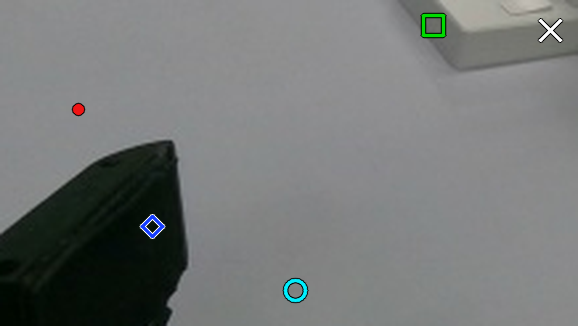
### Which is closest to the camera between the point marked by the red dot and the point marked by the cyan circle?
point marked by the cyan circle

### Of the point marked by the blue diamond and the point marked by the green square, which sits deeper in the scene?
point marked by the green square

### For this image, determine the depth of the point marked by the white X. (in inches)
11.8

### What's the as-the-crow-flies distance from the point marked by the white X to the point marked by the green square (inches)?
2.6

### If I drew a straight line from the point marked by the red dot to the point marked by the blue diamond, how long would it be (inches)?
8.1

